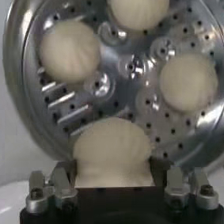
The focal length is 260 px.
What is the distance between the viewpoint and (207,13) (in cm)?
36.0

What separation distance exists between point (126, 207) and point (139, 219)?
1.6 centimetres

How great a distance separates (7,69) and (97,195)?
0.553 feet

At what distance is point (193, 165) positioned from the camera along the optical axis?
31.1 cm

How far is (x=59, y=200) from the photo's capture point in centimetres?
14.8

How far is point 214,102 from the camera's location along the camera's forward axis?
0.351 metres

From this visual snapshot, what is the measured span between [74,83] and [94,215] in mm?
215

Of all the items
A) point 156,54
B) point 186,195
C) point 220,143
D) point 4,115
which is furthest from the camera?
point 4,115

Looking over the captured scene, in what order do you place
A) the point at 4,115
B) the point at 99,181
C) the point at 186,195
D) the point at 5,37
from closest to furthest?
the point at 186,195 < the point at 99,181 < the point at 5,37 < the point at 4,115

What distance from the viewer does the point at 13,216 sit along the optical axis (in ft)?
1.475

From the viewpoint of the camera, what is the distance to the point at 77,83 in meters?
0.336

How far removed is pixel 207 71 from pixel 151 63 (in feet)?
0.240

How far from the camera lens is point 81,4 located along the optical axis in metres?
0.345

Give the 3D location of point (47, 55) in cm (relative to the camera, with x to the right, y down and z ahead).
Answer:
(-7.6, -6.6, 30.2)

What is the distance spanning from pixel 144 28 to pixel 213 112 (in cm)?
14.5

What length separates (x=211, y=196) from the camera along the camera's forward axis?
0.149 meters

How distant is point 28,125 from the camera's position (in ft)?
0.844

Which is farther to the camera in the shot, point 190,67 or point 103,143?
point 190,67

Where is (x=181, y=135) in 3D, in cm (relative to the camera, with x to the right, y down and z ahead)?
(9.2, 3.1, 35.0)

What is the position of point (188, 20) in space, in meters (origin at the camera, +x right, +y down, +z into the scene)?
(0.107, -0.128, 0.361)

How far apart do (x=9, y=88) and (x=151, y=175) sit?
162 mm

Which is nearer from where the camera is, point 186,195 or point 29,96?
point 186,195

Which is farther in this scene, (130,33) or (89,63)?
(130,33)
